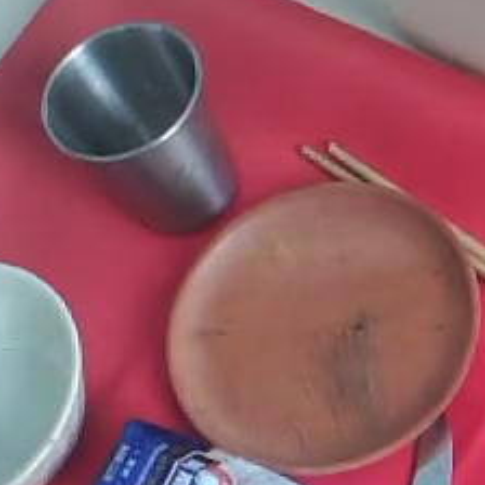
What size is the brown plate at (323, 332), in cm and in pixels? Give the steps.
True size ~ 14.5 cm
Edge pixels: (181, 400), (464, 258)
Size in pixels = sqrt((464 - 181)**2 + (400 - 258)**2) = 317 px
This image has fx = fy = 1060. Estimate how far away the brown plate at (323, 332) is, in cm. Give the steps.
Distance = focal length * true size / size in pixels = 1060 * 14.5 / 317 = 48.5 cm
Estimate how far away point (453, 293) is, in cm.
48.4
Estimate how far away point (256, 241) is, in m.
0.520
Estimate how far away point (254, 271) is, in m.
0.516
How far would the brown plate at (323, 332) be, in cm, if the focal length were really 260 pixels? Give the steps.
Distance = focal length * true size / size in pixels = 260 * 14.5 / 317 = 11.9 cm
